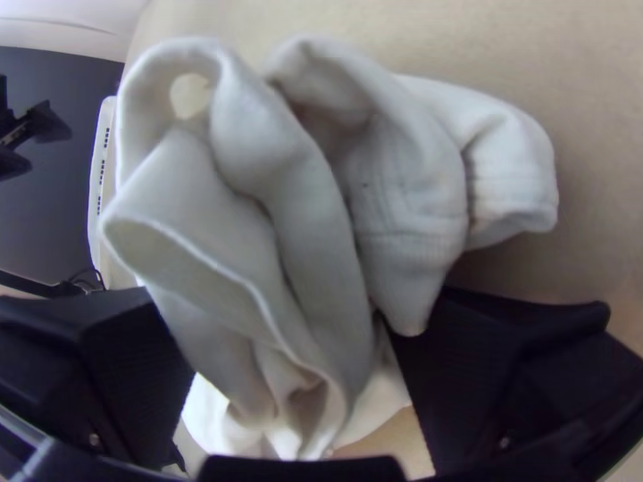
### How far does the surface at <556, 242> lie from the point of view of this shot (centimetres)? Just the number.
7.0

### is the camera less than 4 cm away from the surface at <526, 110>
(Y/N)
N.

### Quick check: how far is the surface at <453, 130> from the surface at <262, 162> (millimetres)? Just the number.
48

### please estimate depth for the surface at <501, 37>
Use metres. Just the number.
0.070

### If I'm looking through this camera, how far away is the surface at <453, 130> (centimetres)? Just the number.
6.8

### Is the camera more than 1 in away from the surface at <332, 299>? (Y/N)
Y.

